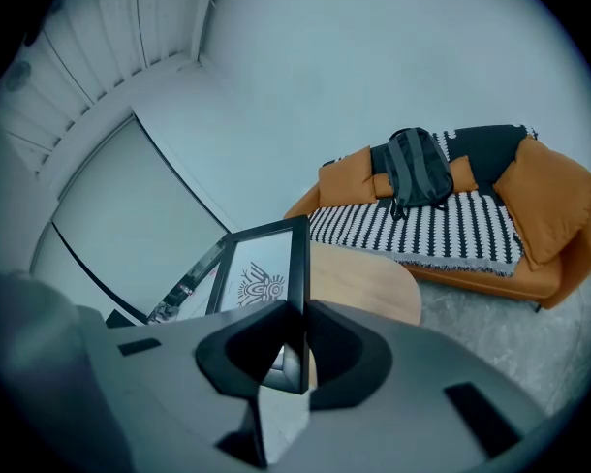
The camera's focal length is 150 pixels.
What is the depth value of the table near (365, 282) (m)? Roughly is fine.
0.5 meters.
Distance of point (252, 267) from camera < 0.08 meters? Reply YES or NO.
NO.
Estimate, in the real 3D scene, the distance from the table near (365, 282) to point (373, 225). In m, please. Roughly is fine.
0.4 meters.
